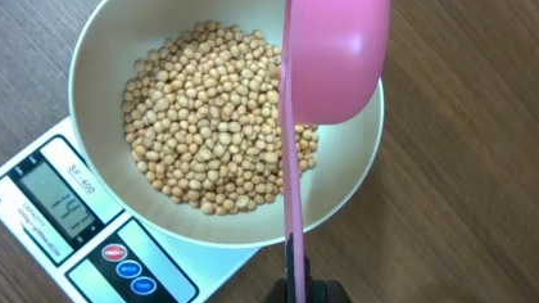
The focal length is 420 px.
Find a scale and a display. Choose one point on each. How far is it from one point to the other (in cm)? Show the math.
Scale: at (139, 276), depth ≈ 26.8 cm
Display: at (42, 180), depth ≈ 26.6 cm
Difference in the image plane ≈ 8.8 cm
Depth difference = 26.8 - 26.6 = 0.2 cm
Total distance = √(difference in the image plane² + depth difference²) = √(8.8² + 0.2²) = 8.8 cm
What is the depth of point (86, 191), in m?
0.269
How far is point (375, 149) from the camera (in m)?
0.235
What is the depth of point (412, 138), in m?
0.359
